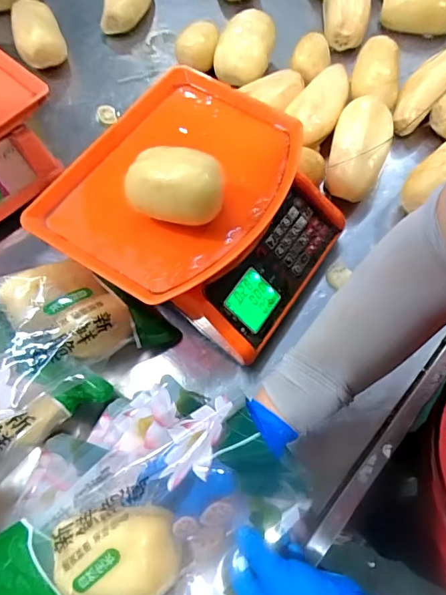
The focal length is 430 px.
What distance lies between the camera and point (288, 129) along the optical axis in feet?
1.717

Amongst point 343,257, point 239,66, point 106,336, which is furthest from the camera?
point 239,66

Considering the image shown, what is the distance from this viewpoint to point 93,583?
355 mm

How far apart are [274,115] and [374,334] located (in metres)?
0.311

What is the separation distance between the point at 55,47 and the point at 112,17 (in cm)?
11.7

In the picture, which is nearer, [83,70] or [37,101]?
[37,101]

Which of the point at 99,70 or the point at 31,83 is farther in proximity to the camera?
the point at 99,70

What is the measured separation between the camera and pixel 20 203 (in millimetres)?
644

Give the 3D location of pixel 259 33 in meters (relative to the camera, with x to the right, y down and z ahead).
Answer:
(0.063, -0.408, 0.712)

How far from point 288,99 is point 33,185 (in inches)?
15.27

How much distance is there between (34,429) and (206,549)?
216 millimetres

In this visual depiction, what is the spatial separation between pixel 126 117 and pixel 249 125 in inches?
5.68

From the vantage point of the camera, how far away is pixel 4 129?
0.570 metres

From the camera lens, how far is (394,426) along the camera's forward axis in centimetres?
45.2

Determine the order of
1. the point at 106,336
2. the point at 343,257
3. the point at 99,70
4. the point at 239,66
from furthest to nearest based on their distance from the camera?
the point at 99,70 > the point at 239,66 > the point at 343,257 > the point at 106,336

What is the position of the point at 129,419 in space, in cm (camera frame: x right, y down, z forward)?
(-9.9, 13.5, 47.5)

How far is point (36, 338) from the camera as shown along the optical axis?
0.469 meters

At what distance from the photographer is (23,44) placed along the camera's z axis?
0.755 m

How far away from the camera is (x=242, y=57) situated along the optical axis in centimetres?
70.6

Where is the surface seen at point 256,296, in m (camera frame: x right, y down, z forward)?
(0.043, 0.001, 0.513)

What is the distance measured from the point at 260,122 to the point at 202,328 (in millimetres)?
258

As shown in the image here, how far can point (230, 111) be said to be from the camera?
1.798 feet

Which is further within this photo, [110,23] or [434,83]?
[110,23]
